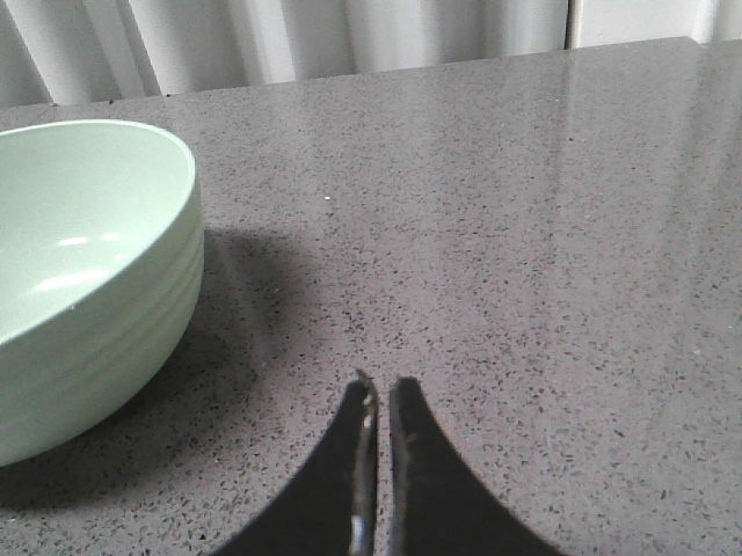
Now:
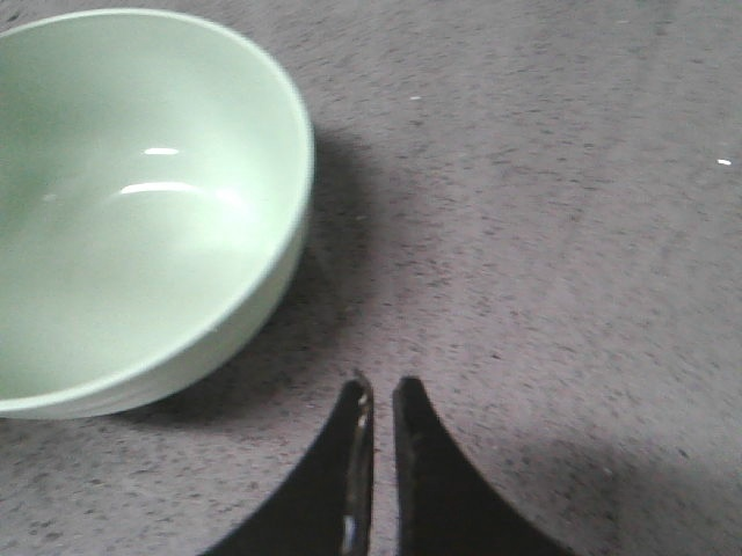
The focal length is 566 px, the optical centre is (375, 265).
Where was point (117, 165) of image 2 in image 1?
[35, 272]
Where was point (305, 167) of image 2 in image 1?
[184, 191]
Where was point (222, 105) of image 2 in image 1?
[132, 197]
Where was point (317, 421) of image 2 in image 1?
[222, 474]
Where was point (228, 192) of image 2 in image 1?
hidden
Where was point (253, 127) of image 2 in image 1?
[158, 206]
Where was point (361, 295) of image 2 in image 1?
[275, 352]
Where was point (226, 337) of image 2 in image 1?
[98, 346]
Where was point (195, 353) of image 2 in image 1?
[59, 357]
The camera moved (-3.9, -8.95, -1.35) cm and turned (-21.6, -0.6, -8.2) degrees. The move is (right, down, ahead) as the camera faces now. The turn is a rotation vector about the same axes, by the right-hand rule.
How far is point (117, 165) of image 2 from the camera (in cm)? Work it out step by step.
In image 1: (35, 272)
Lens distortion: small
With the camera's turn undone = (35, 272) rotated by (21.6, 0.6, 8.2) degrees = (32, -4)
Disparity in y = -4 - 165 = -169 px
Pixels from centre = -4 - 265 = -269 px
Depth = (focal length * move down - pixels from centre * move ahead) / disparity = (566 * (-8.95) - (-269) * (-1.35)) / (-169) = (-5065.7 - 363.15) / (-169) = -5428.85 / (-169) = 32.1 cm
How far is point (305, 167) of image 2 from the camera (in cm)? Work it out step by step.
In image 1: (184, 191)
Lens distortion: small
With the camera's turn undone = (184, 191) rotated by (21.6, 0.6, 8.2) degrees = (195, -80)
Disparity in y = -80 - 167 = -247 px
Pixels from centre = -80 - 265 = -345 px
Depth = (focal length * move down - pixels from centre * move ahead) / disparity = (566 * (-8.95) - (-345) * (-1.35)) / (-247) = (-5065.7 - 465.75) / (-247) = -5531.45 / (-247) = 22.4 cm
